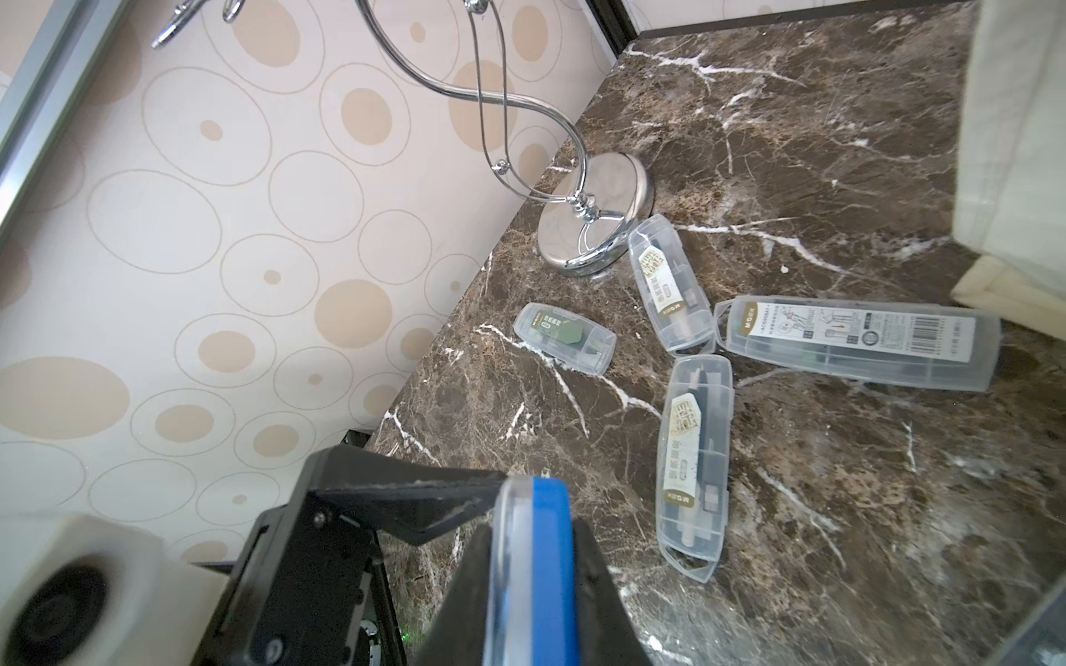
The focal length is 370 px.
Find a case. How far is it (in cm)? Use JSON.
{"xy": [533, 519], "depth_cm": 7.8}
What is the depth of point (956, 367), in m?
0.19
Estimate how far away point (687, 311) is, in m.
0.30
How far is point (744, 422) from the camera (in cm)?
26.2
